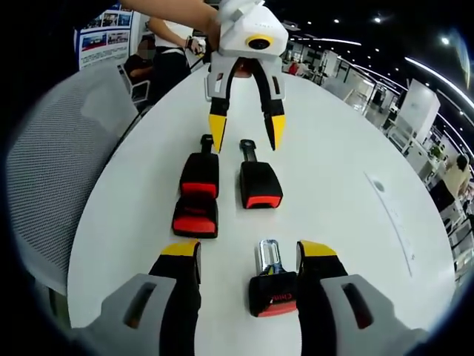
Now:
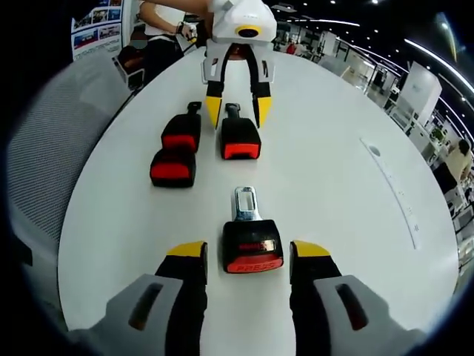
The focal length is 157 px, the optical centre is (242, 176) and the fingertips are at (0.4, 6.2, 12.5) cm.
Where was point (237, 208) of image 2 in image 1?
[261, 261]
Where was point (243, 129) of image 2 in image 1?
[263, 176]
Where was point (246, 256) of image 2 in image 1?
[271, 305]
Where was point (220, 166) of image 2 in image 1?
[241, 216]
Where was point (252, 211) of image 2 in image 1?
[276, 263]
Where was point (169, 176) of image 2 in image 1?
[194, 229]
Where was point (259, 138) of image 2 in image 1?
[280, 186]
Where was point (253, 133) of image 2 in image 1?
[274, 181]
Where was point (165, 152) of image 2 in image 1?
[187, 202]
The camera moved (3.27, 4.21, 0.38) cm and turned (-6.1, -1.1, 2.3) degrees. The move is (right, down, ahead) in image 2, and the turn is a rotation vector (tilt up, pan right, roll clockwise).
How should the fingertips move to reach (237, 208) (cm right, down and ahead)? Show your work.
In image 1: (261, 261)
Lens distortion: too large to triangulate
Depth: about 15.6 cm
Right of the camera = (x - centre x) * depth / focal length = (237 - 242) * 15.6 / 157 = -0.5 cm
Down from the camera = (y - centre y) * depth / focal length = (208 - 176) * 15.6 / 157 = 3.2 cm
From the fingertips = (right, down, depth) - fingertips = (-0.5, 3.2, 15.6) - (0.4, 6.2, 12.5) = (-0.9, -3.0, 3.1) cm
Would the fingertips close on that exact spot? no
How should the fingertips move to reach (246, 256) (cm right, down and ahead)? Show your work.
In image 1: (271, 305)
Lens distortion: too large to triangulate
Depth: about 11.0 cm
Right of the camera: about 0.3 cm
Down from the camera: about 6.2 cm
From the fingertips = (right, down, depth) - fingertips = (0.3, 6.2, 11.0) - (0.4, 6.2, 12.5) = (-0.1, 0.0, -1.5) cm
Would the fingertips close on that exact spot? yes
